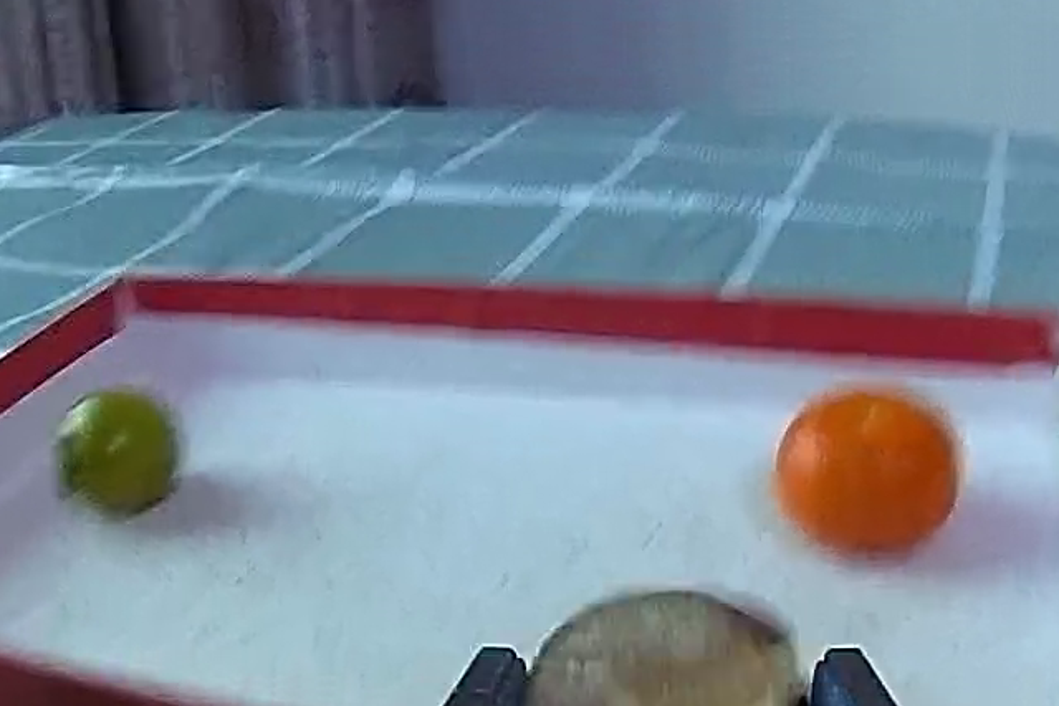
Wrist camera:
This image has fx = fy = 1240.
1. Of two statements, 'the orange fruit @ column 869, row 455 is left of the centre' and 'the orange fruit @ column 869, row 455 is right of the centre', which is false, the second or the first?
The first.
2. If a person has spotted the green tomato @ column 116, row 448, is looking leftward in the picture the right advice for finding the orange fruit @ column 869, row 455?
No.
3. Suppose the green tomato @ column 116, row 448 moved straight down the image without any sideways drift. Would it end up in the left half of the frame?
Yes.
